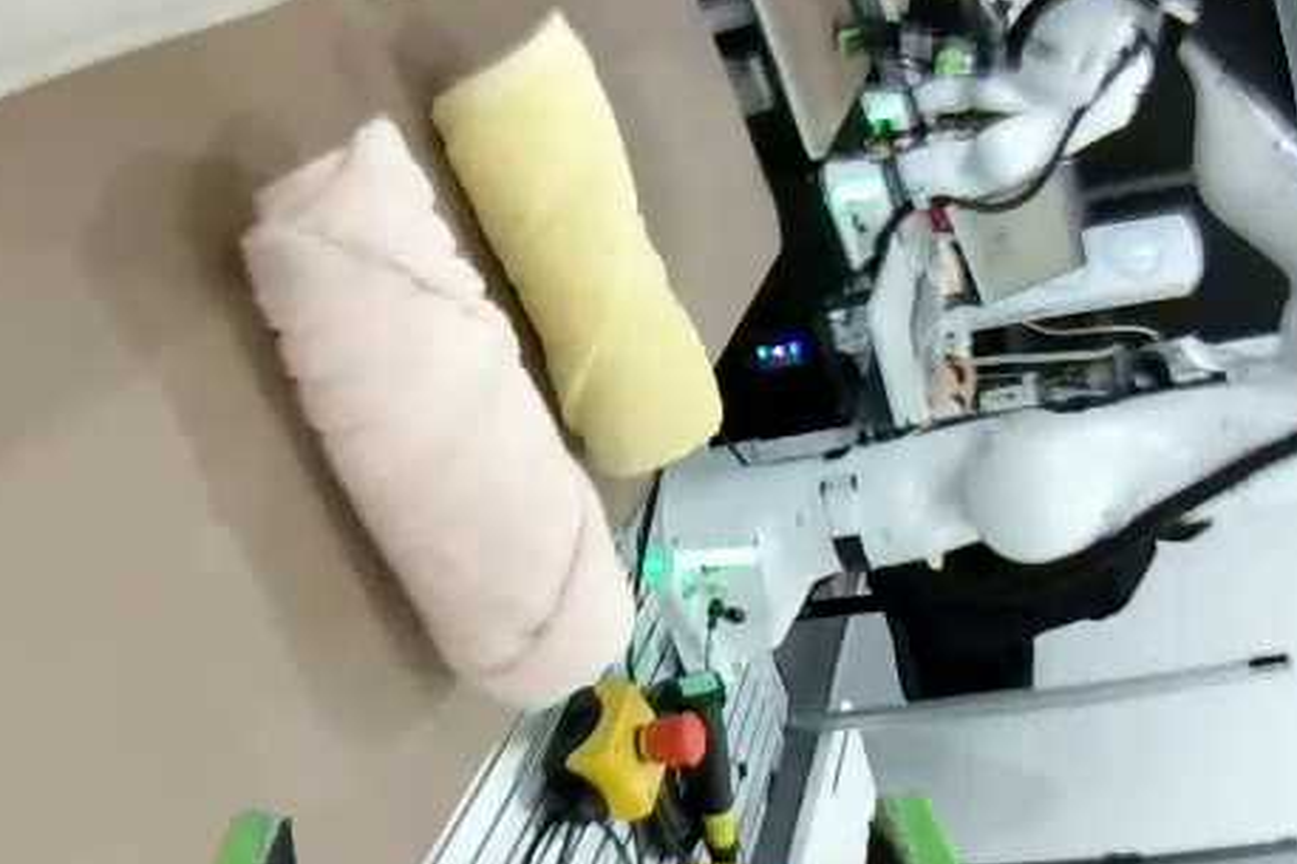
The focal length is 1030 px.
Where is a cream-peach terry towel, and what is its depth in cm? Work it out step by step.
Pixel: (460, 471)
Edges: (301, 168), (575, 687)
Span in pixels = sqrt((575 - 301)^2 + (687 - 168)^2) = 587 px
Actual span: about 20.8 cm
Distance from the camera = focal length * actual span / span in pixels = 1030 * 20.8 / 587 = 36.5 cm
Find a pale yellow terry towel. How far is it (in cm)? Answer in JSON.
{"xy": [533, 145], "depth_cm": 43.6}
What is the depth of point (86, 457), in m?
0.275
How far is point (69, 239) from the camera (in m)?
0.276
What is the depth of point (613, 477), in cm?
56.5
